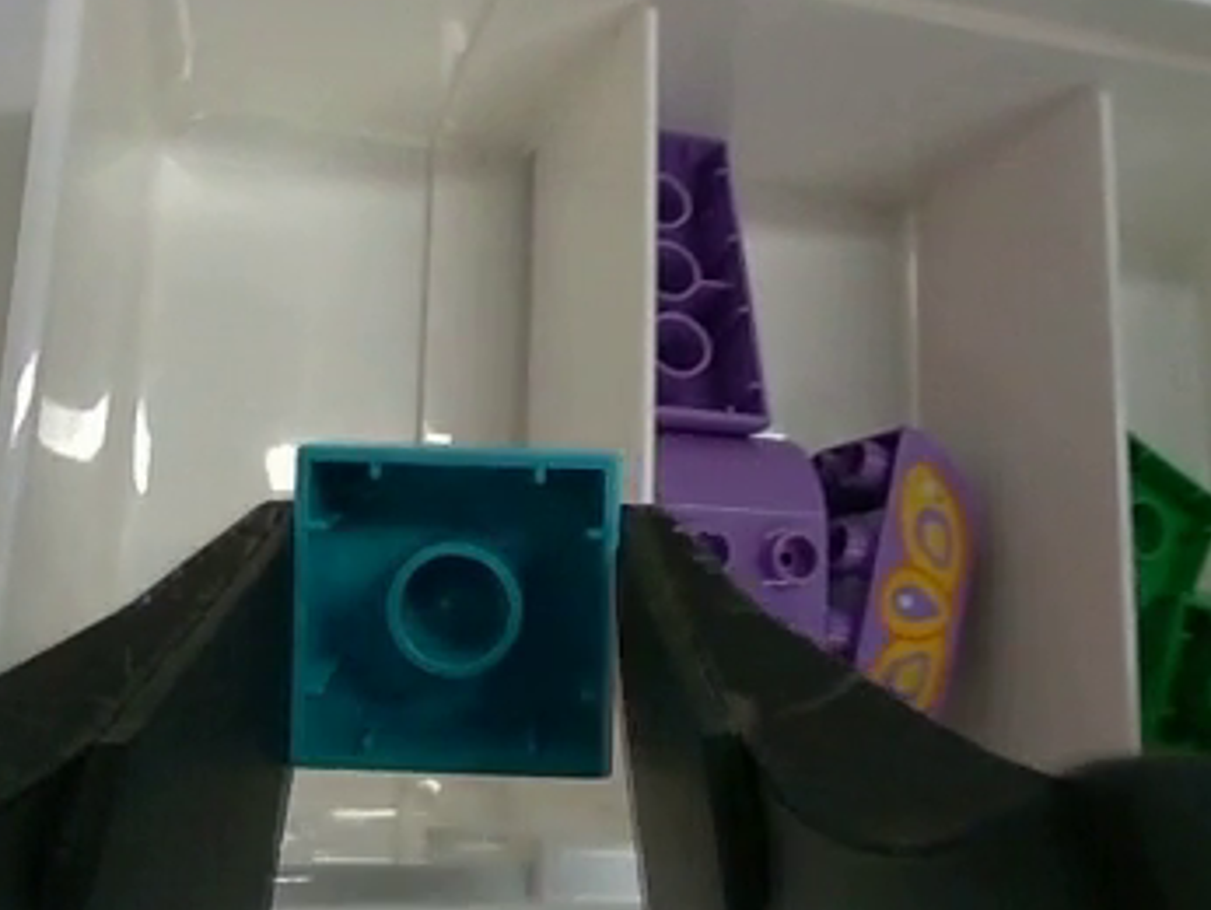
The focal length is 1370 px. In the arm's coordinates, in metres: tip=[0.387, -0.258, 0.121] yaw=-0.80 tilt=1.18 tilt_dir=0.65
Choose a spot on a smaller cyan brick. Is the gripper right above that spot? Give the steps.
Smaller cyan brick: at (449, 565)
Going straight down, the gripper lands at: (479, 532)
Gap right in the picture ≈ -0.005 m
Gap up in the picture ≈ -0.005 m
Picture right, in the arm's axes = (cos(yaw), sin(yaw)) = (cos(-0.80), sin(-0.80)) = (0.697, -0.717)
Picture up, in the arm's axes = (-sin(yaw), cos(yaw)) = (0.717, 0.697)
Move = gap right · picture right + gap up · picture up = -0.005 · (0.697, -0.717) + (-0.005) · (0.717, 0.697) = (-0.007, 0.000) m
Target = tip + move = (0.387, -0.258) + (-0.007, 0.000) = (0.380, -0.258) m
Distance to move = √((-0.007)² + 0.000²) = 0.007 m
Lined up (within 0.02 m)? 0.007 < 0.02, so yes
